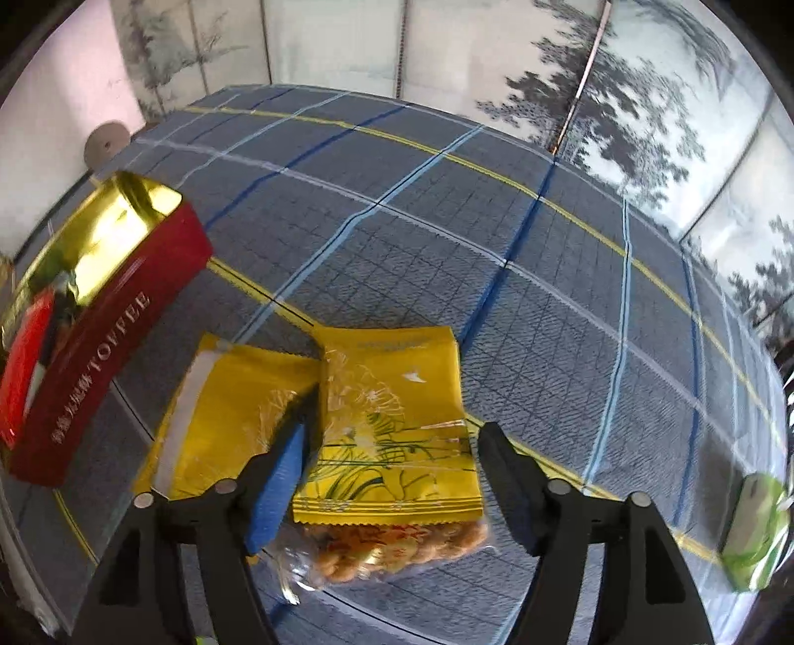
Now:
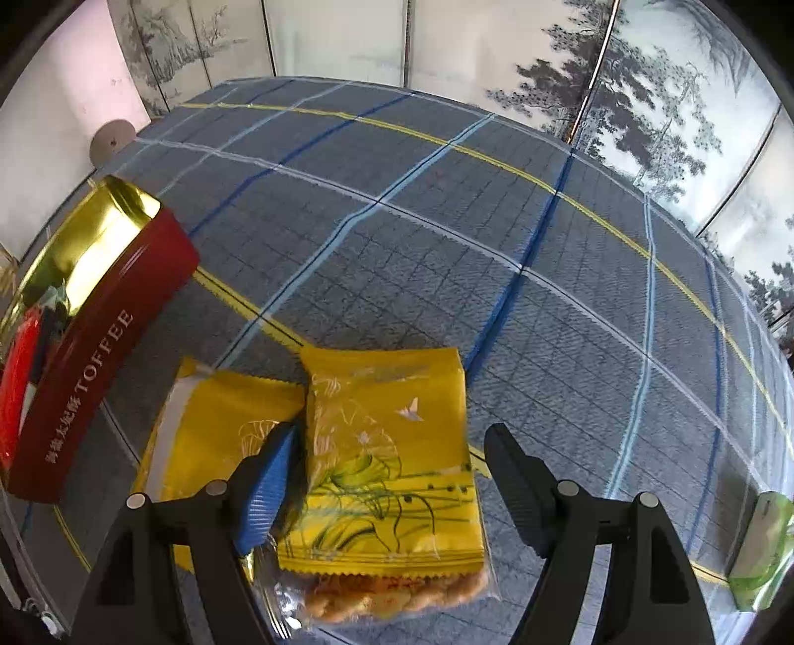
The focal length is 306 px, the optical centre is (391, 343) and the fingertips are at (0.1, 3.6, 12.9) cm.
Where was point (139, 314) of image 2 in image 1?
[155, 299]
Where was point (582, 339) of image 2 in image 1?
[562, 323]
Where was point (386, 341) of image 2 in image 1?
[388, 321]
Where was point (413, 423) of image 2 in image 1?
[415, 384]
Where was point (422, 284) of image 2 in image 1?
[418, 274]
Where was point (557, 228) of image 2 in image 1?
[539, 228]
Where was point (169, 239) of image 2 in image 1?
[186, 229]
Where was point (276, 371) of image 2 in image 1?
[289, 347]
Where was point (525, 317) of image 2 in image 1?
[509, 303]
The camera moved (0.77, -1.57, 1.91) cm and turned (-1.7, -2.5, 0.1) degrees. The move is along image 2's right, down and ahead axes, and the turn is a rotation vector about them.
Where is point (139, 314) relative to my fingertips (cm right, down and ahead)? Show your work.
Match in image 1: (155, 299)
Lens distortion: too large to triangulate
Depth by eye ≈ 13.6 cm
Right of the camera ≈ -15.0 cm
Down from the camera ≈ -1.7 cm
Offset = (right, down, depth) - fingertips = (-15.0, -1.7, 13.6) - (0.1, 3.6, 12.9) = (-15.1, -5.3, 0.7) cm
Between the fingers? no
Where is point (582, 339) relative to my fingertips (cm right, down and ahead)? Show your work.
Match in image 1: (562, 323)
Lens distortion: too large to triangulate
Depth by eye ≈ 15.0 cm
Right of the camera ≈ 11.0 cm
Down from the camera ≈ -0.2 cm
Offset = (right, down, depth) - fingertips = (11.0, -0.2, 15.0) - (0.1, 3.6, 12.9) = (10.9, -3.8, 2.1) cm
Between the fingers? no
